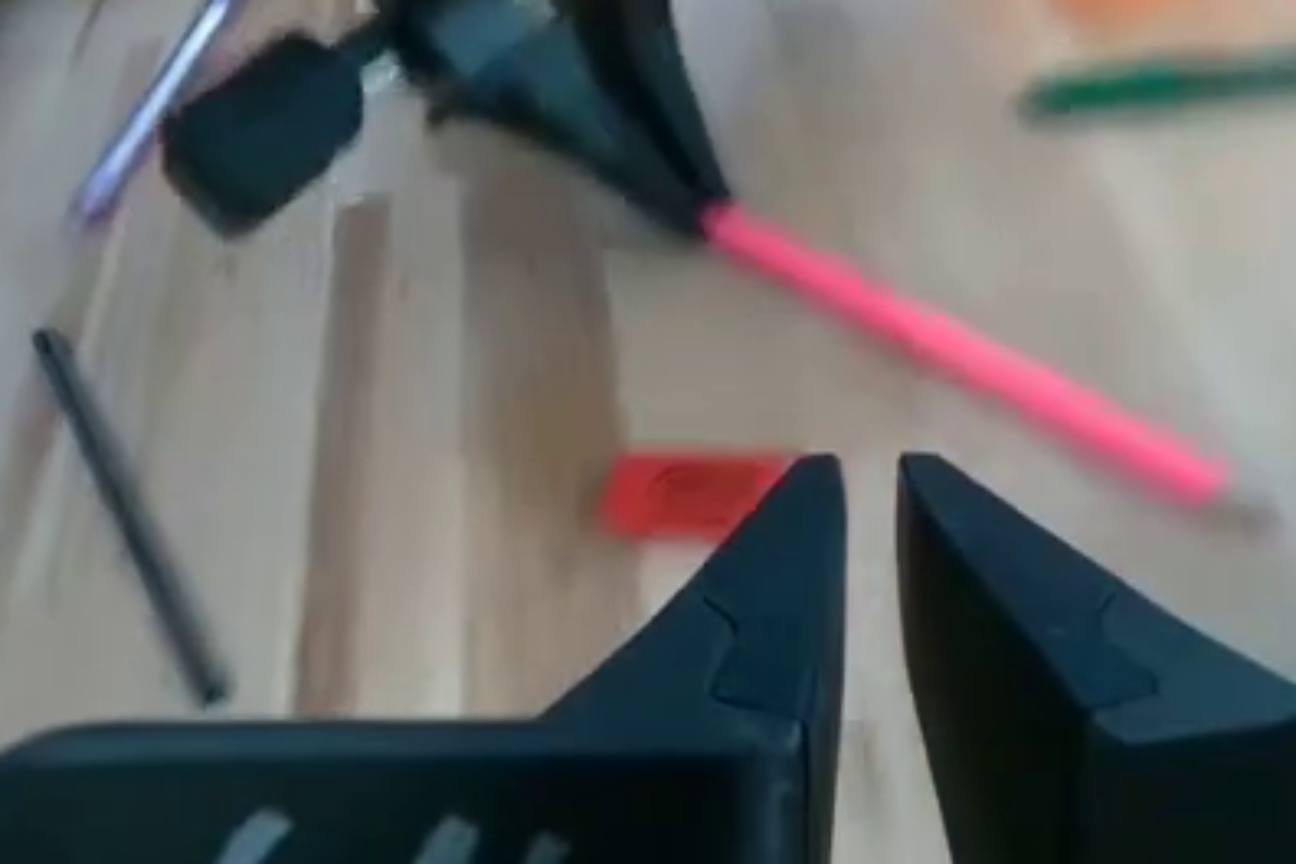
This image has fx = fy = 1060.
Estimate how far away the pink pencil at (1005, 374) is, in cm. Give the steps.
Real span ≈ 14.7 cm
Edge pixels: (711, 213), (1224, 495)
Span in the image = √((1224 - 711)² + (495 - 213)²) = 585 px
Distance from the camera = focal length · real span / span in the image = 1060 · 14.7 / 585 = 26.6 cm
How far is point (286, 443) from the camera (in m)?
0.286
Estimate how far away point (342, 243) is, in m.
0.327
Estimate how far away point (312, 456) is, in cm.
28.2
